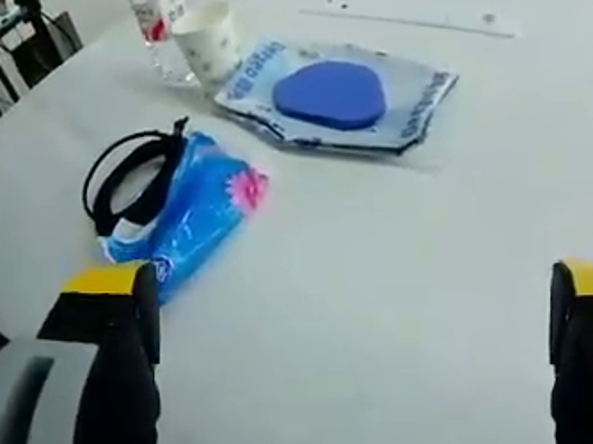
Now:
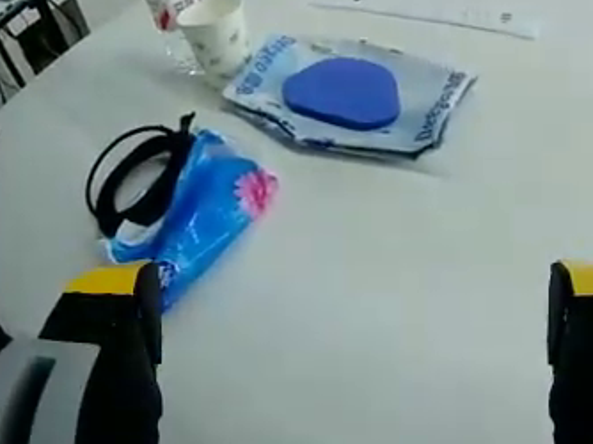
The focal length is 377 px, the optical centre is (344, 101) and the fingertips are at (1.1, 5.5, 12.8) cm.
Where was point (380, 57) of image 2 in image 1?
[366, 60]
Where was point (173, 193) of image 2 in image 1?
[167, 193]
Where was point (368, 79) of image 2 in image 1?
[354, 81]
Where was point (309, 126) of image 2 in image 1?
[298, 128]
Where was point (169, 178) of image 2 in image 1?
[164, 179]
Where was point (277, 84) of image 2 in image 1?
[267, 88]
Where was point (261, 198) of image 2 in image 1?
[253, 195]
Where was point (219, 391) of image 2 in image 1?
[214, 386]
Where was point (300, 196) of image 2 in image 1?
[292, 193]
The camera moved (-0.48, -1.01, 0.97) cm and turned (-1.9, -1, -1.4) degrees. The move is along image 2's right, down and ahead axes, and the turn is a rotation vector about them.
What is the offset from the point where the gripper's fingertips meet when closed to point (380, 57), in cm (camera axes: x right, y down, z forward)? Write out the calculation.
Match in image 1: (366, 60)
Lens distortion: small
With the camera's turn undone = (366, 60) rotated by (1.9, 1, 1.4) degrees = (374, 48)
Disparity in y = 48 − 57 = -9 px, too small to triangulate
Estimated depth ≈ 35.8 cm
Right of the camera = (x − centre x) × depth / focal length = (380 − 344) × 35.8 / 377 = 3.4 cm
Down from the camera = (y − centre y) × depth / focal length = (57 − 101) × 35.8 / 377 = -4.2 cm
Offset = (right, down, depth) − fingertips = (3.4, -4.2, 35.8) − (1.1, 5.5, 12.8) = (2.3, -9.7, 23.0) cm
Between the fingers? no
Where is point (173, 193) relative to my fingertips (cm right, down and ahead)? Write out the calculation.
Match in image 1: (167, 193)
Lens distortion: noticeable, but triangulation still works here
With the camera's turn undone = (167, 193) rotated by (1.9, 1, 1.4) degrees = (174, 175)
Disparity in y = 175 − 193 = -18 px
Pixels from centre = 175 − 101 = 74 px
Depth = (focal length × move down − pixels from centre × move ahead) / disparity = (377 × (-1.01) − 74 × 0.97) / (-18) = (-380.77 − 71.78) / (-18) = -452.55 / (-18) = 25.1 cm
Right of the camera ≈ -12.6 cm
Down from the camera ≈ 6.8 cm
Offset = (right, down, depth) − fingertips = (-12.6, 6.8, 25.1) − (1.1, 5.5, 12.8) = (-13.7, 1.3, 12.3) cm
Between the fingers? no
